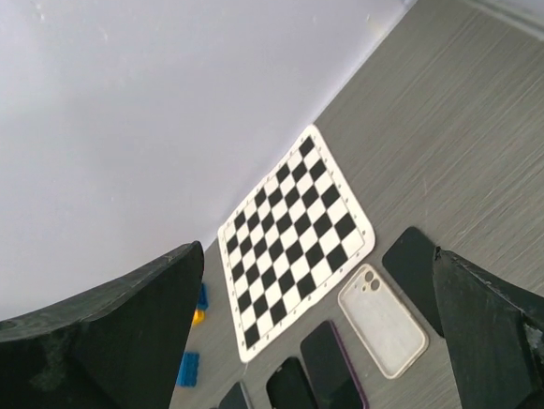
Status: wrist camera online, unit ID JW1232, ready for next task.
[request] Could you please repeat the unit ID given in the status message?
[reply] The unit ID is JW1232.
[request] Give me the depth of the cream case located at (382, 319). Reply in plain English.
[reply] Close to 524 mm.
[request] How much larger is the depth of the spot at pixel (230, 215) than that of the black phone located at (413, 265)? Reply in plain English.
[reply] Looks like 420 mm.
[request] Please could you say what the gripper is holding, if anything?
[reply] Nothing; it's empty.
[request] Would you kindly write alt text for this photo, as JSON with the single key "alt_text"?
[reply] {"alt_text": "A black-and-white checkered board and several phone-shaped items on a grey surface beside a pale wall, seen between two dark gripper fingers."}
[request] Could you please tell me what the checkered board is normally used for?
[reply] It is normally used for playing board games such as chess or checkers.
